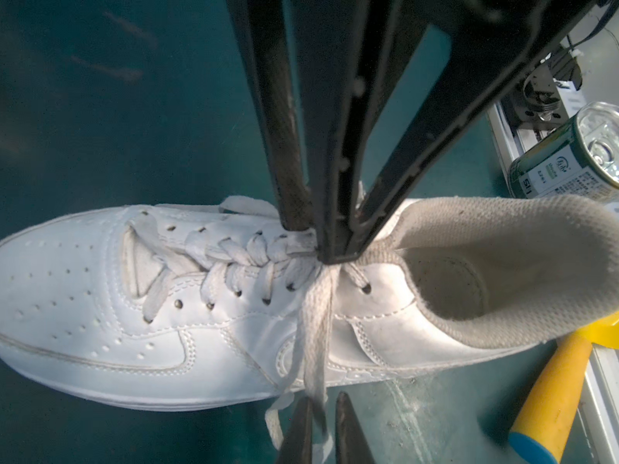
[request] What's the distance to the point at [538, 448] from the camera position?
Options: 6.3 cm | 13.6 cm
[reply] 13.6 cm
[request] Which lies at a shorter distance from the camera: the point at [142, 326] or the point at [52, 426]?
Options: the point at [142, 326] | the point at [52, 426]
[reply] the point at [142, 326]
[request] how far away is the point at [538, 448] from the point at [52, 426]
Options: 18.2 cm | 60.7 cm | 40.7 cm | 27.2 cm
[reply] 27.2 cm
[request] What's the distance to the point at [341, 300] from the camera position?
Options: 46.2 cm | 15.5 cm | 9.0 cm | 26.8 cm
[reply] 9.0 cm
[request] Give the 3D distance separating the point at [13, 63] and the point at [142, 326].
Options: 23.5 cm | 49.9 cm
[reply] 23.5 cm
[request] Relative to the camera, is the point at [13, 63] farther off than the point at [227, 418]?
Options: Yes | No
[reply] Yes
